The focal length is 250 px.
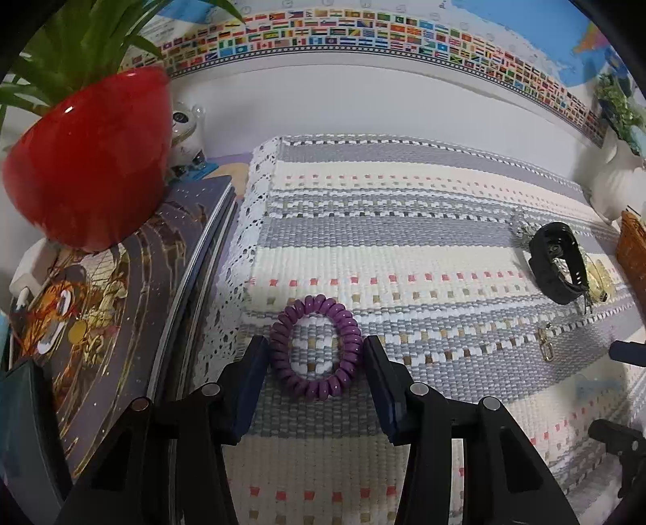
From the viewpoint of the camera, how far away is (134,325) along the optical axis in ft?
0.331

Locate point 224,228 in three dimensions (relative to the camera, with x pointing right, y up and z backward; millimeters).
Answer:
(-73, 37, -182)

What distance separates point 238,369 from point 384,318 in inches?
3.39

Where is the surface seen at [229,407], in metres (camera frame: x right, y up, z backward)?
(-0.030, -0.044, -0.072)

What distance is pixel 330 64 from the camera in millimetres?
209

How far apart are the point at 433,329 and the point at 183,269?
0.486 feet

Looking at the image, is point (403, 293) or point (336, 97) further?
point (336, 97)

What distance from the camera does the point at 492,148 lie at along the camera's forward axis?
268 mm

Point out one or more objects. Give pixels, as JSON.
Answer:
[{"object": "purple spiral hair tie", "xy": [315, 346]}]

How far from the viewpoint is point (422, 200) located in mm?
207

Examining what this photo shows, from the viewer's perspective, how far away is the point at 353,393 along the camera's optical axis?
114 millimetres

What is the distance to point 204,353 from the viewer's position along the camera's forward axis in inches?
5.05

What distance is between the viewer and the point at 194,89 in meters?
0.220

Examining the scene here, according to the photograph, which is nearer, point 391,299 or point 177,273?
point 177,273

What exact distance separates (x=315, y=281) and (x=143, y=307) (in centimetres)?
10.5

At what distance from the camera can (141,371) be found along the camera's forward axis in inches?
3.40

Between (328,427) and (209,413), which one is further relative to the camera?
(328,427)

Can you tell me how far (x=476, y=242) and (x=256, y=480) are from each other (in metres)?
0.223
